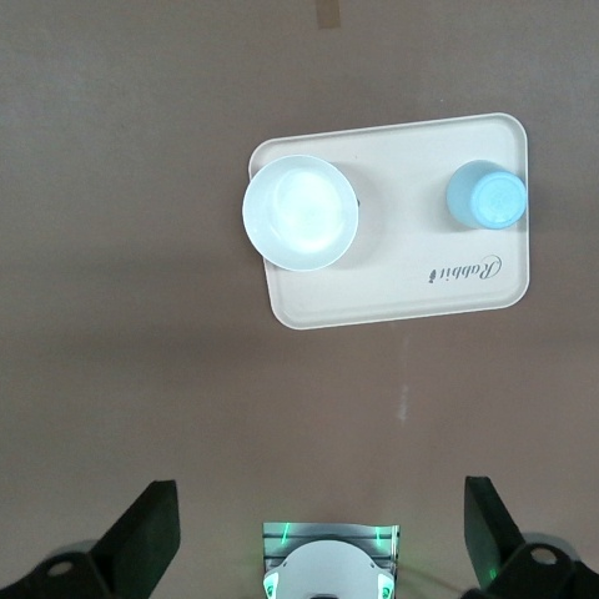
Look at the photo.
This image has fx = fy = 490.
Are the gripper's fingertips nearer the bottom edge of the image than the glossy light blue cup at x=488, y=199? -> yes
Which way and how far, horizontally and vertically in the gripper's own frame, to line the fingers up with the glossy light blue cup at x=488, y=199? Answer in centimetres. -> right: 13.9 / up: 13.7
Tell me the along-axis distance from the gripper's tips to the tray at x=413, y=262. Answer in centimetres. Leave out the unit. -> 41.5
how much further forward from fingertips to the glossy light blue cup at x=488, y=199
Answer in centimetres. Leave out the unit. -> 31.6
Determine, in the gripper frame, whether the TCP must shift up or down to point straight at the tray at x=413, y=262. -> up
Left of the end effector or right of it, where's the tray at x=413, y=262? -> right
